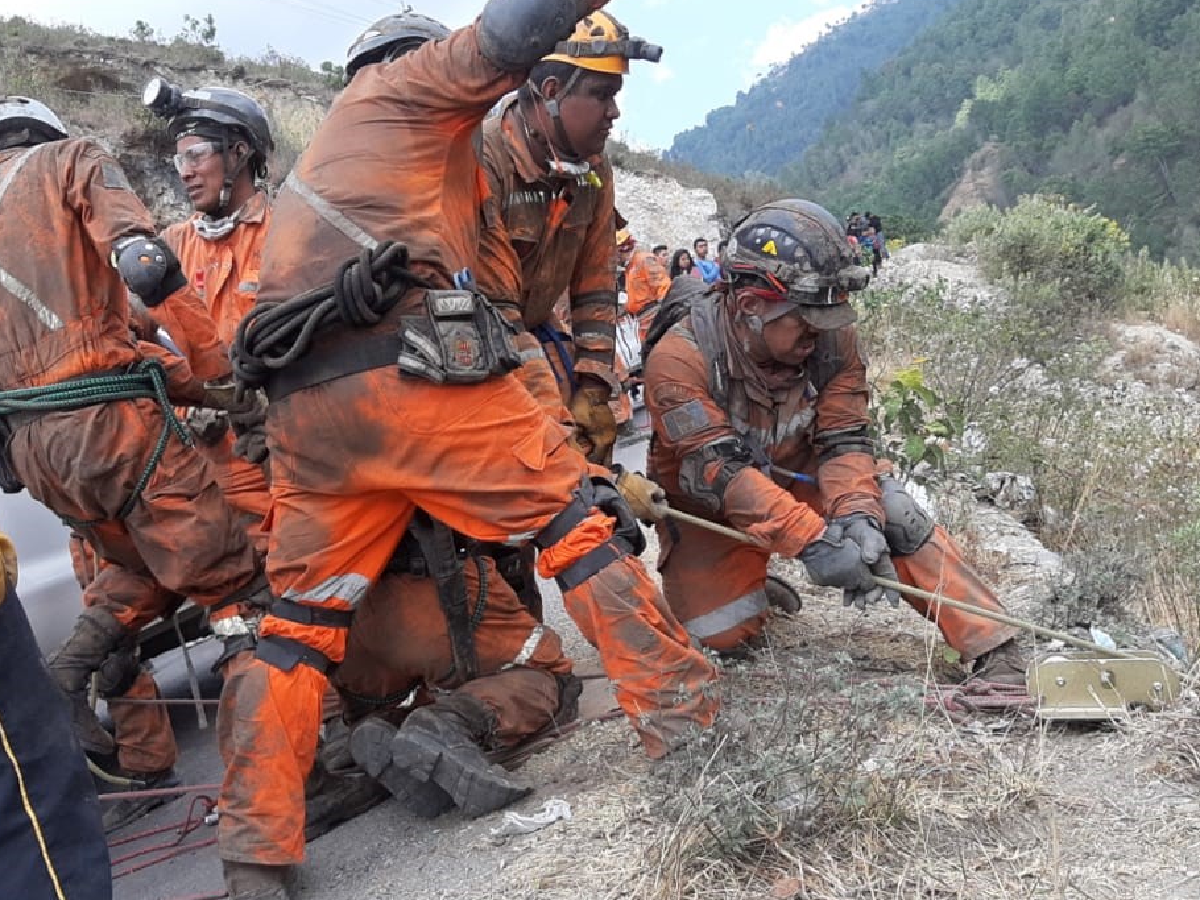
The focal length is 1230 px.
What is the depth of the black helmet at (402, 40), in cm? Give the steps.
Opposite edges: (344, 73), (449, 27)
True span ≈ 38.0 cm
Span in the image = √((449 − 344)² + (73 − 27)²) = 115 px
Distance = focal length × true span / span in the image = 1230 × 38.0 / 115 = 406.4 cm
